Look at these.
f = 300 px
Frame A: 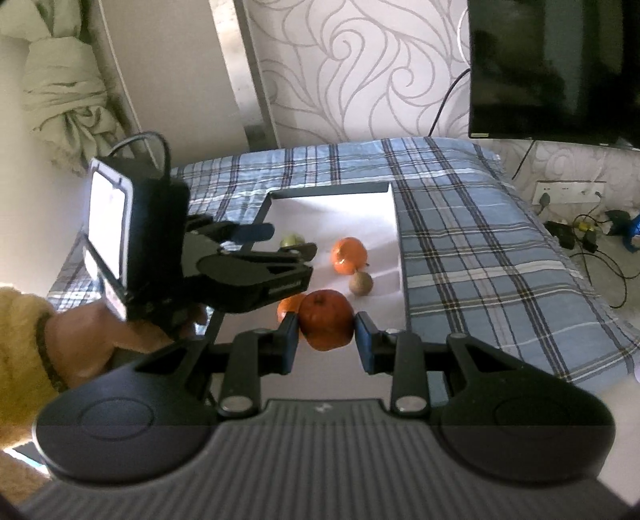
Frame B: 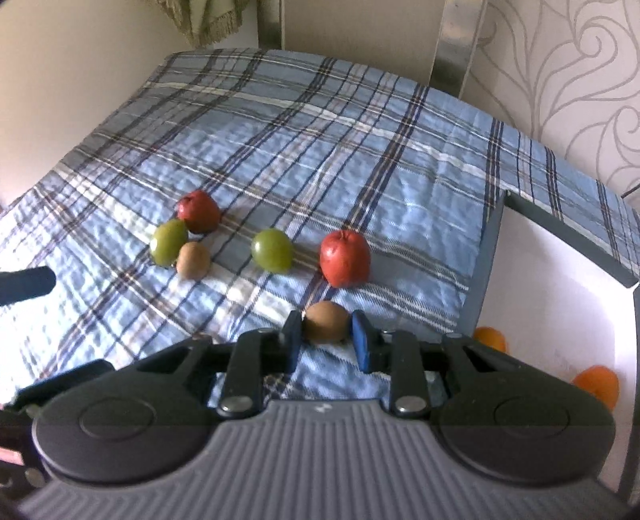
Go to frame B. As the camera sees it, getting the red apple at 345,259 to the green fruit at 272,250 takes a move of 1.7 inches left, 0.2 inches up and 0.4 inches forward.
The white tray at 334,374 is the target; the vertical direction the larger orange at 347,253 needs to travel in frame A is down.
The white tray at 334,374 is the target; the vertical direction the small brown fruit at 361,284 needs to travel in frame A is down.
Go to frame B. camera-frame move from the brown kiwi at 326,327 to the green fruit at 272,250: 1.3 inches left, 1.4 inches up and 1.7 inches forward
